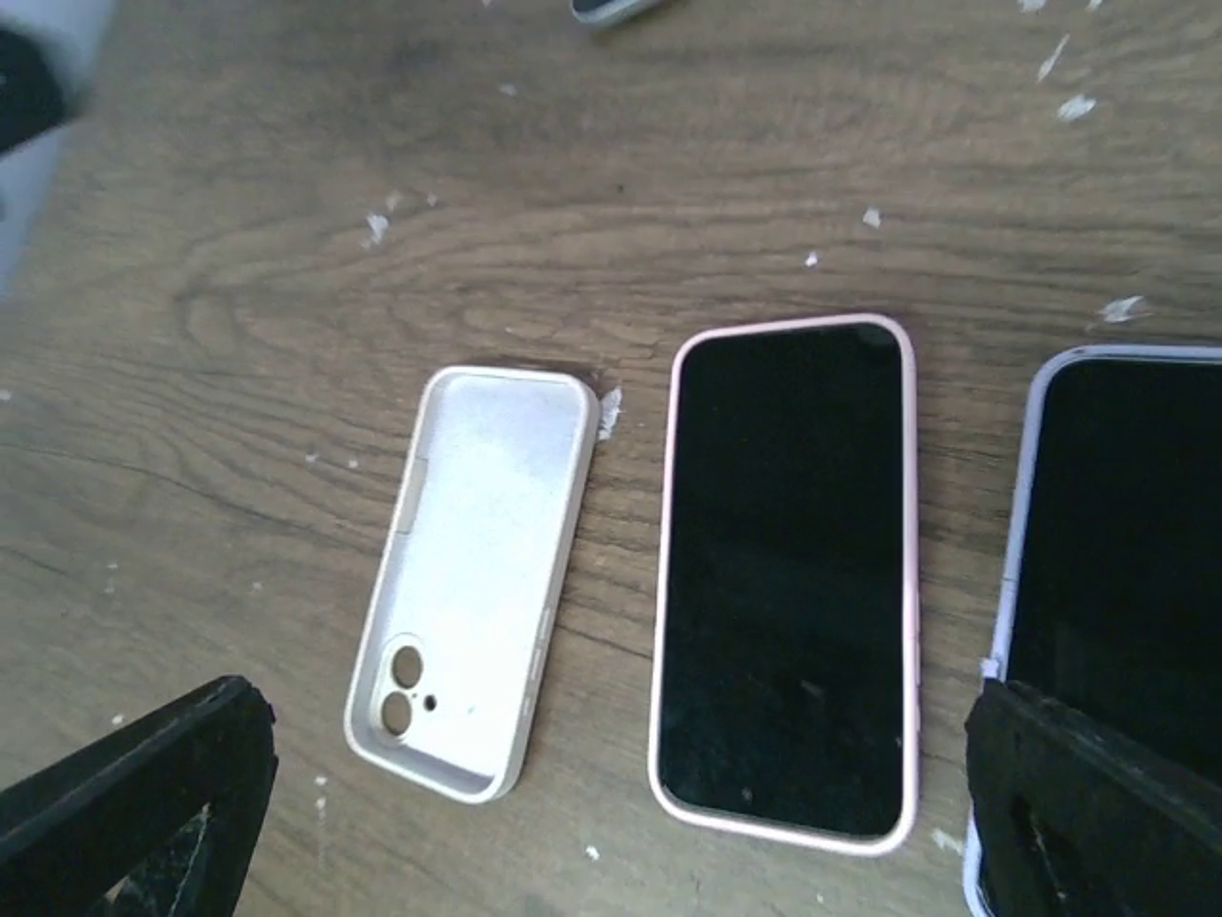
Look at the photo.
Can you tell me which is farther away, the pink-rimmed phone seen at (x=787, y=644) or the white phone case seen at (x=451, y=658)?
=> white phone case
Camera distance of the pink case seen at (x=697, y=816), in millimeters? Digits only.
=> 212
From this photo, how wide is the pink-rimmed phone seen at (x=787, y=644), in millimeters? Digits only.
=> 75
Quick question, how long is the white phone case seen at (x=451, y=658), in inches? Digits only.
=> 6.0
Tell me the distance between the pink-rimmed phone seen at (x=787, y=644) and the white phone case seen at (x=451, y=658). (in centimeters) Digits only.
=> 12.7
